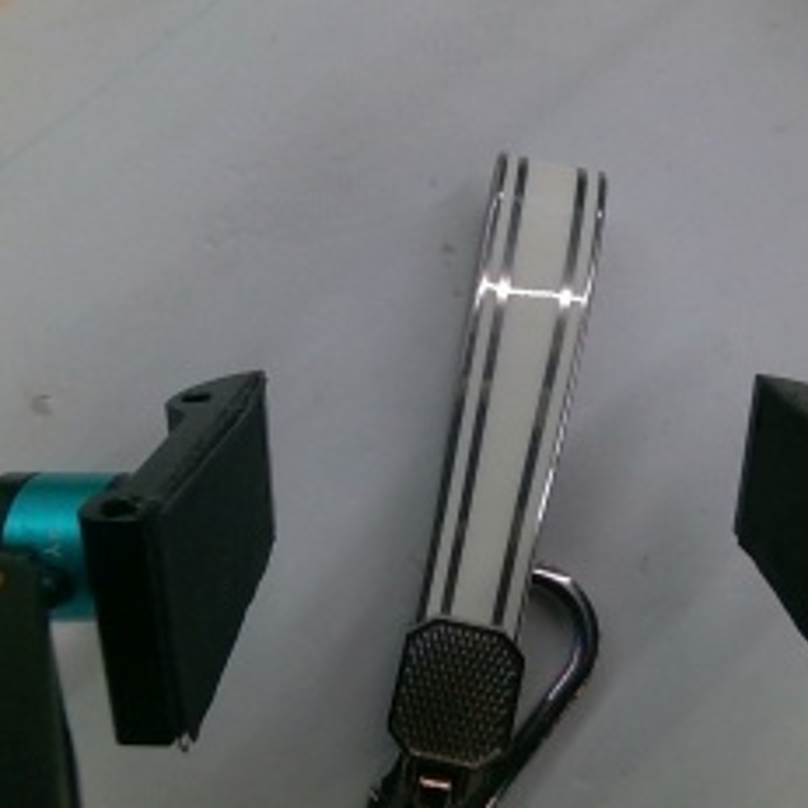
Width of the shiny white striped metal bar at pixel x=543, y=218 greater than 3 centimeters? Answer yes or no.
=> no
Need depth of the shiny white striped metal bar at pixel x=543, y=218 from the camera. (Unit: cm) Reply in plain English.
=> Along the camera's viewing axis, the shiny white striped metal bar at pixel x=543, y=218 is 12.0 centimeters out.
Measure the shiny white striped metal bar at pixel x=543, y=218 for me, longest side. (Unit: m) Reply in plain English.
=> The overall length of the shiny white striped metal bar at pixel x=543, y=218 works out to 0.072 meters.
